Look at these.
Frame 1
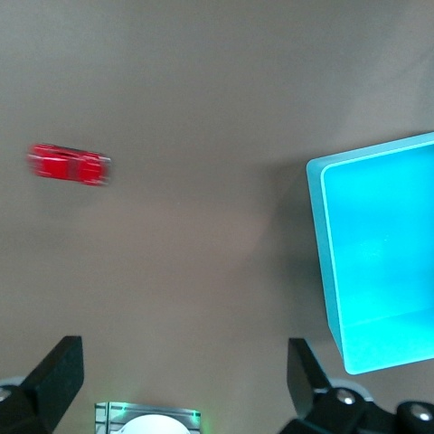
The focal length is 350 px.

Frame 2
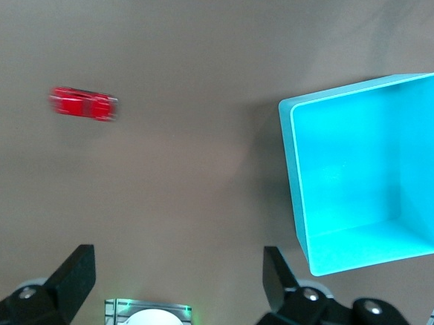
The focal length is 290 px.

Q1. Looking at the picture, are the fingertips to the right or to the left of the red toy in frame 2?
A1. right

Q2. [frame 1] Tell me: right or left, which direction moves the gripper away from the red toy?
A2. right

